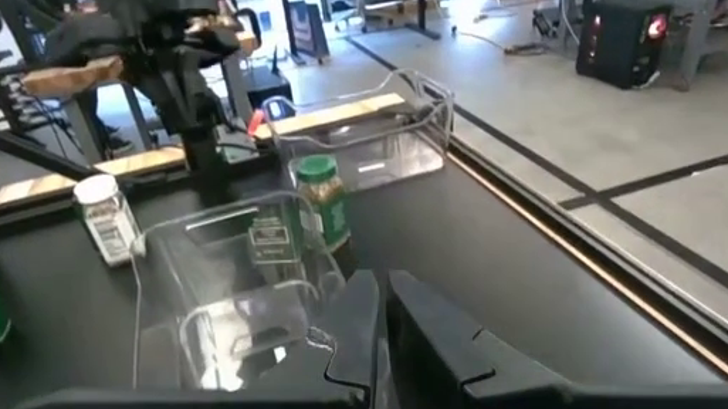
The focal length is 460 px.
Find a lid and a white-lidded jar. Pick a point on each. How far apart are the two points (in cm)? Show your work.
Lid: pixel (97, 189), depth: about 42.6 cm
White-lidded jar: pixel (109, 219), depth: about 43.3 cm
Offset in the image plane: about 2.9 cm
Depth offset = 43.3 - 42.6 = 0.7 cm
Distance = sqrt(offset in the image plane^2 + depth offset^2) = sqrt(2.9^2 + 0.7^2) = 3.0 cm
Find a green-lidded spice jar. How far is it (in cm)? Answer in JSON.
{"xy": [321, 188], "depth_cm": 42.0}
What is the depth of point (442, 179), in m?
0.560
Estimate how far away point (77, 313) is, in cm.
44.5
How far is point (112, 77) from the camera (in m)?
0.815
